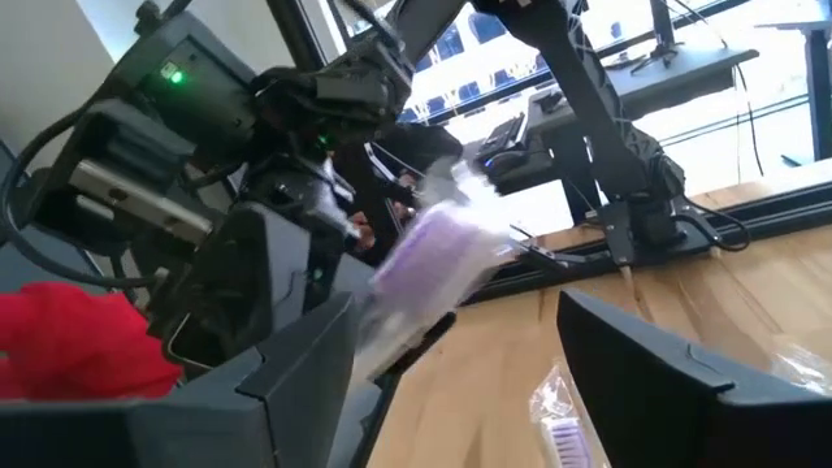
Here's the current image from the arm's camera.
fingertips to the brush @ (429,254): 2.3 centimeters
